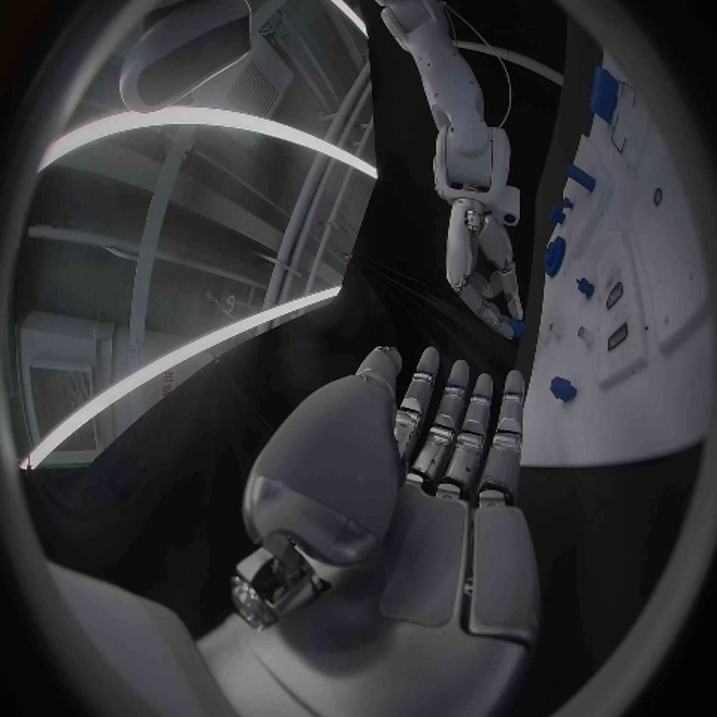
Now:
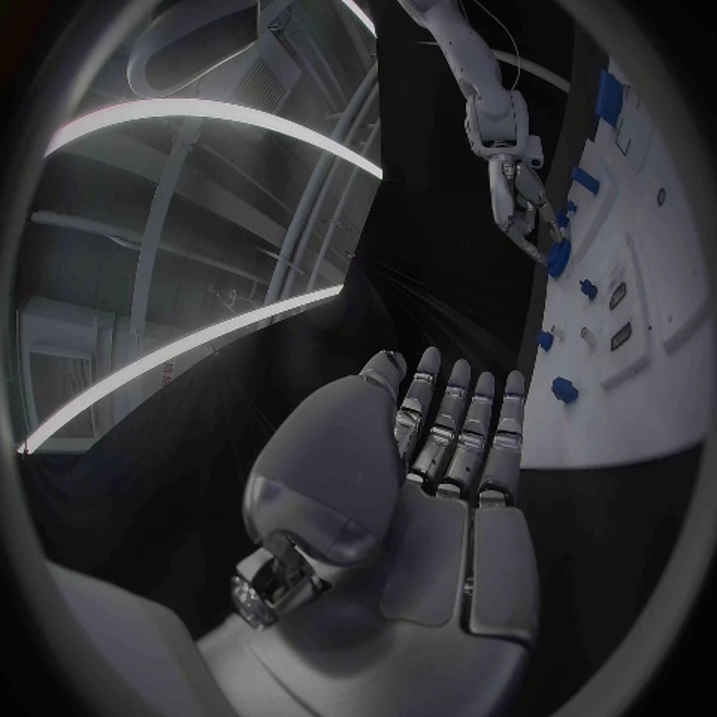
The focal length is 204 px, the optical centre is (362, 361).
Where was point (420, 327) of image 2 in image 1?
[419, 326]
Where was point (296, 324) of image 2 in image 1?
[295, 328]
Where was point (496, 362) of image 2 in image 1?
[497, 356]
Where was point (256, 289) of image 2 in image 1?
[254, 293]
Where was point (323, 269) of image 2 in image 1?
[321, 271]
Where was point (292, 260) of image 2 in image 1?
[289, 263]
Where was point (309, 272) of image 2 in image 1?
[307, 274]
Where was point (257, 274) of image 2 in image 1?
[255, 278]
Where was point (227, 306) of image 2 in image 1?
[226, 312]
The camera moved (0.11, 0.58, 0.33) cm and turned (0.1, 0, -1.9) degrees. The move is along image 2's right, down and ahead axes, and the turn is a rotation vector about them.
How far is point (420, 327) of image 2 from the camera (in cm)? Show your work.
Same point in image 1: (419, 326)
Lens distortion: small
Without the rotation = (419, 326) rotated by (-0.1, 0, 1.9) degrees = (420, 328)
Shift in y = 328 - 327 = 1 px, too small to triangulate
Depth: about 118.9 cm
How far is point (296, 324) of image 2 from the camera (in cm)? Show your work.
Same point in image 1: (295, 328)
Lens distortion: small
Without the rotation = (295, 328) rotated by (-0.1, 0, 1.9) degrees = (296, 326)
Shift in y = 326 - 324 = 2 px, too small to triangulate
Depth: about 111.0 cm
